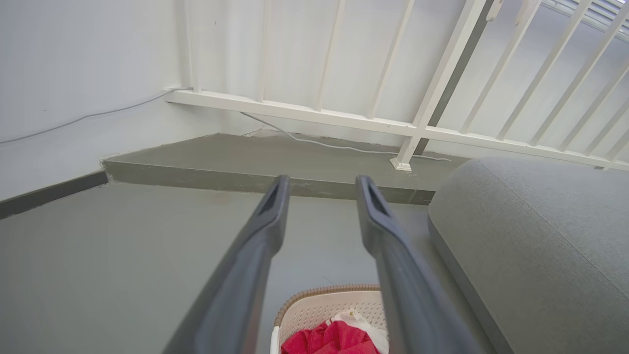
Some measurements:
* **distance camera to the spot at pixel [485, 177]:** 55.5cm
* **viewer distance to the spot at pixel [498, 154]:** 106.4cm
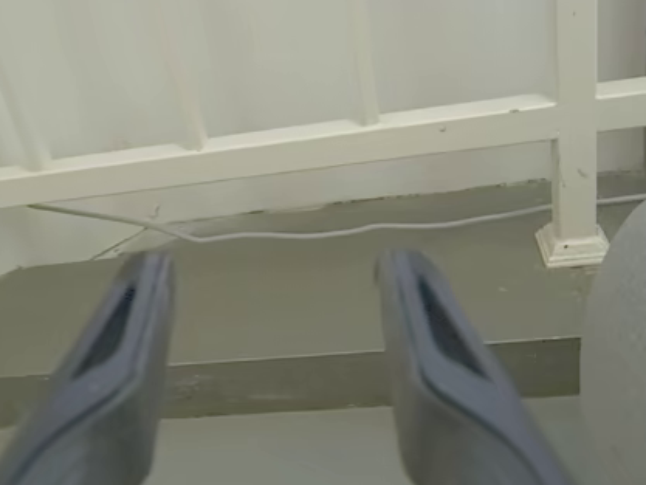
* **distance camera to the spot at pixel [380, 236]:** 95.2cm
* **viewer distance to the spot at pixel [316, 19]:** 96.3cm
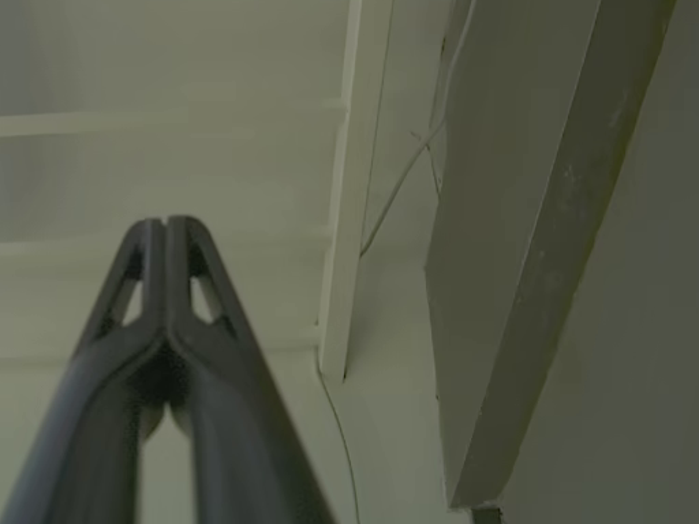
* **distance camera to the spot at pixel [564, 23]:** 72.0cm
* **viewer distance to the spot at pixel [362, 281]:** 113.5cm
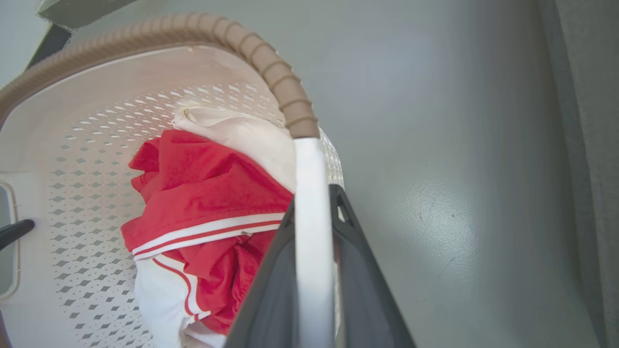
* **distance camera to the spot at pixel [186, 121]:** 18.5cm
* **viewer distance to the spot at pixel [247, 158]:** 17.6cm
